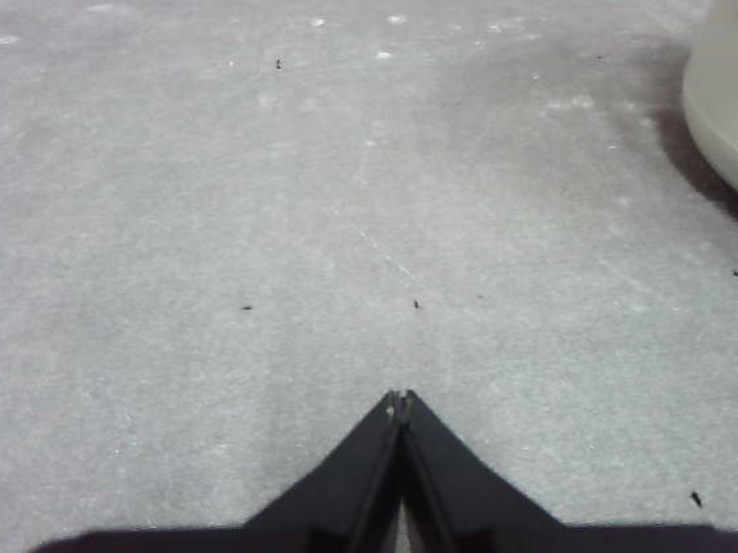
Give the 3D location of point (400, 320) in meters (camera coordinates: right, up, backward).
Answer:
(0.013, -0.018, -0.252)

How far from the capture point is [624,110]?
379 mm

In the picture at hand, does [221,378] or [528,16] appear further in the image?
[528,16]

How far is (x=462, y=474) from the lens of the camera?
9.0 cm

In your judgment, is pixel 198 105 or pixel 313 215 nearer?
pixel 313 215

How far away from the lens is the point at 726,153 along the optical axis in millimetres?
285

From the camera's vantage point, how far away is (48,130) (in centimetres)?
37.0

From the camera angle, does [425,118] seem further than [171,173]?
Yes

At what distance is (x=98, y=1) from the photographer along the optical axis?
0.529m

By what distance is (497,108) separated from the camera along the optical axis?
38.5cm

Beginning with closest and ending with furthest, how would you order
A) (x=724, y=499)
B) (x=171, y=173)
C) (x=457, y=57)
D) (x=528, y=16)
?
1. (x=724, y=499)
2. (x=171, y=173)
3. (x=457, y=57)
4. (x=528, y=16)

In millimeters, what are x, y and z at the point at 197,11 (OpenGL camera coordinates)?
(-141, 219, -512)

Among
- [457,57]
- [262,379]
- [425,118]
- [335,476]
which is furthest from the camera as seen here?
[457,57]

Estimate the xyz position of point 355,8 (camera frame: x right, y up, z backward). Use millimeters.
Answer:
(-11, 226, -516)

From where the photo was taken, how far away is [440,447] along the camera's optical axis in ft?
0.327

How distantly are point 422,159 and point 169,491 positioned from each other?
0.219 metres

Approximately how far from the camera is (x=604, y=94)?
39.5cm

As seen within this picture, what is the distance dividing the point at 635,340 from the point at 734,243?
90 mm

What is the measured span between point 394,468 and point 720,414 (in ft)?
0.528

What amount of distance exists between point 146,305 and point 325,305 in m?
0.075

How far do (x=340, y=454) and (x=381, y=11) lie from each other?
18.98 inches

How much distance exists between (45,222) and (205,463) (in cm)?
16.8

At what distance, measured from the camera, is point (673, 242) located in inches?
11.18
